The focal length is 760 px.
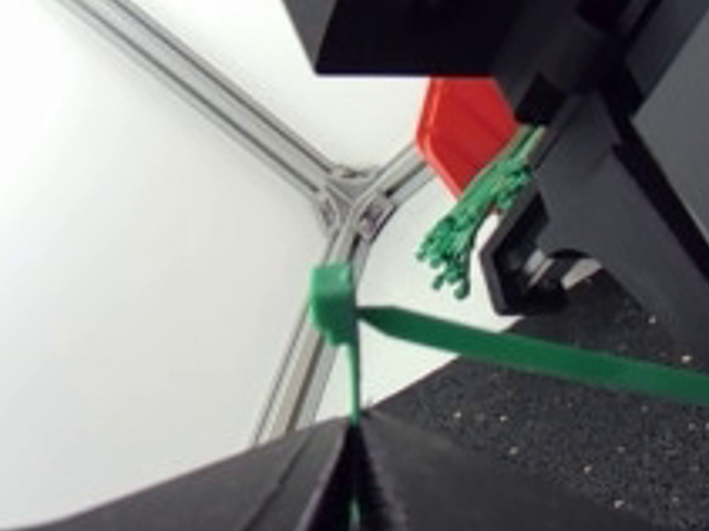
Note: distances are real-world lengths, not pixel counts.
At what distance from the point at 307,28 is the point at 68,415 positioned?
55.1cm

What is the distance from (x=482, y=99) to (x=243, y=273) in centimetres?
32.6

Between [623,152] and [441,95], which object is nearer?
[623,152]

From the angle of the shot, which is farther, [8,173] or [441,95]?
[8,173]

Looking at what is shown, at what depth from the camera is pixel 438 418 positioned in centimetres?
50.6

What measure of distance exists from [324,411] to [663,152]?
617 millimetres

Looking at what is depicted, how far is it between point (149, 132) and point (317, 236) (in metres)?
0.238

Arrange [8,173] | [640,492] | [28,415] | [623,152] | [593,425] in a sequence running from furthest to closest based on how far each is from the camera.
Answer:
[8,173]
[28,415]
[593,425]
[640,492]
[623,152]

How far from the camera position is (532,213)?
0.184 meters

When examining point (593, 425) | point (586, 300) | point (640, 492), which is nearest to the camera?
point (640, 492)

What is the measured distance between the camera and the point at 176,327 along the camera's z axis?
0.724 meters

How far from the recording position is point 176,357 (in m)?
0.707

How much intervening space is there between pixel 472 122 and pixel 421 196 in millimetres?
265

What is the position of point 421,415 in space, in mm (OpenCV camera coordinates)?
(47, 105, 525)

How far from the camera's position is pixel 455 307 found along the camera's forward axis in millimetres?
620

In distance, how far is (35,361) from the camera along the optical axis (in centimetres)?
61.0

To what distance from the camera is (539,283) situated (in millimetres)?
198

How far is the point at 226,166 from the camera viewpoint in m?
0.883

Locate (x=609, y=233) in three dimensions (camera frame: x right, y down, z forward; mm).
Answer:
(48, -6, 137)

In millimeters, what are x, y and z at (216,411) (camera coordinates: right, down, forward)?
(-130, 139, 706)

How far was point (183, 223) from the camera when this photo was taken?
79.7cm

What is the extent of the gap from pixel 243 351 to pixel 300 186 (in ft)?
0.835

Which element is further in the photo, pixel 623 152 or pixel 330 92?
pixel 330 92
